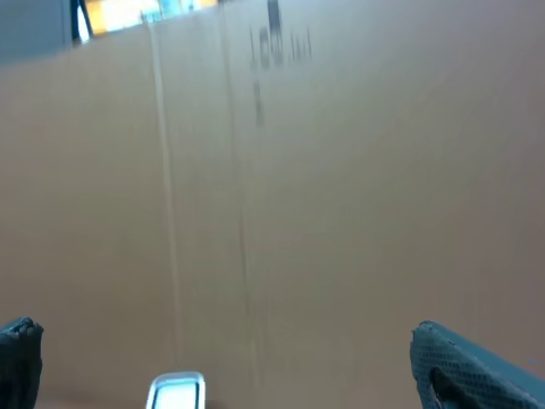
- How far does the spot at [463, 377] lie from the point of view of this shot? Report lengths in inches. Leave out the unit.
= 3.1
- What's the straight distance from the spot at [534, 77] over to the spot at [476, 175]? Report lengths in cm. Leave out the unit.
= 16.2
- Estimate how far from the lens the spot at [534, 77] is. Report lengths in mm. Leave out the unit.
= 580
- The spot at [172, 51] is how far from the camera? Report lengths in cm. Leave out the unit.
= 69.4
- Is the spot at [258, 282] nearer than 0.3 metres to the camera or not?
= No
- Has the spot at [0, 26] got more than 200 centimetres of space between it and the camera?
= Yes
